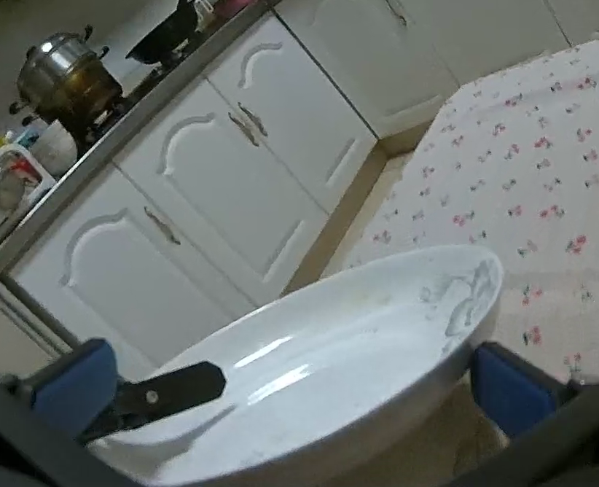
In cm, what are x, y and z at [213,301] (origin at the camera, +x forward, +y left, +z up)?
(132.8, 21.2, -14.3)

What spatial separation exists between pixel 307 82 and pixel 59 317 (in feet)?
3.284

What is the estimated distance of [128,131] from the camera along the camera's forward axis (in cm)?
122.5

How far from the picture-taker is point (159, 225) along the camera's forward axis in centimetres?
126.0

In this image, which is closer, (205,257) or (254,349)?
(254,349)

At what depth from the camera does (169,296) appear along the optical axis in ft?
4.122

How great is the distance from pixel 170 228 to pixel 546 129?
41.12 inches

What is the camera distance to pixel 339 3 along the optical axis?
4.761 ft

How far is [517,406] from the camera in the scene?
0.099 meters

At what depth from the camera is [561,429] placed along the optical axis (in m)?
0.073

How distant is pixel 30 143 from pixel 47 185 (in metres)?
0.113

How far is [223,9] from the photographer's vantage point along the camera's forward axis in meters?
1.696

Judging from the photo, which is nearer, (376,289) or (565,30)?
(376,289)

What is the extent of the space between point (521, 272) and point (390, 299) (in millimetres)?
124

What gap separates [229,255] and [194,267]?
104 mm

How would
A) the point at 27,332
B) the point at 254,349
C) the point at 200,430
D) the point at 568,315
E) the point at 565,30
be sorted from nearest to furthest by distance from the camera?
1. the point at 200,430
2. the point at 254,349
3. the point at 568,315
4. the point at 27,332
5. the point at 565,30

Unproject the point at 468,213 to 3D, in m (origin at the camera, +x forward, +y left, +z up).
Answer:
(0.347, -0.111, 0.019)

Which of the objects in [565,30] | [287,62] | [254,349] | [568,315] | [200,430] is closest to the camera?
[200,430]

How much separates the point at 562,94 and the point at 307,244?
119.2 cm

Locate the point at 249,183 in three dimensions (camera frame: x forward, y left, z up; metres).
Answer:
(1.440, 0.133, 0.159)

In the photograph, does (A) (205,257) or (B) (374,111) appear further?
(B) (374,111)

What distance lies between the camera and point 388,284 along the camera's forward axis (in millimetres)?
185

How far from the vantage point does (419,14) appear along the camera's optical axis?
4.446 ft
